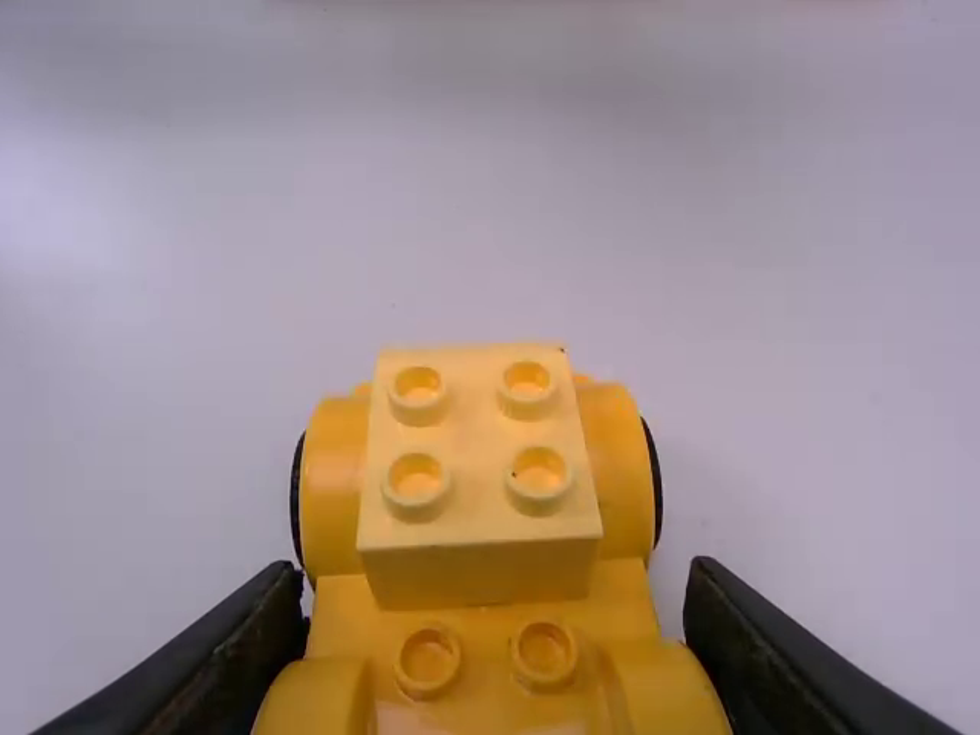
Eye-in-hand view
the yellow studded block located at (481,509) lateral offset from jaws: left by 0.2 cm
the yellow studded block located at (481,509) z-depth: 7.7 cm
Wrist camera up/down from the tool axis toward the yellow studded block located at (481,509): up
